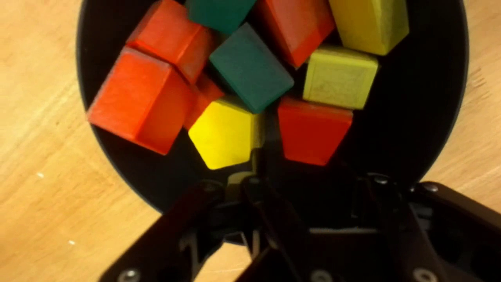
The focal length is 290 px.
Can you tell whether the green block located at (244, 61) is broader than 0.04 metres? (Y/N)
N
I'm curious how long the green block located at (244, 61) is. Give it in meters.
0.038 metres
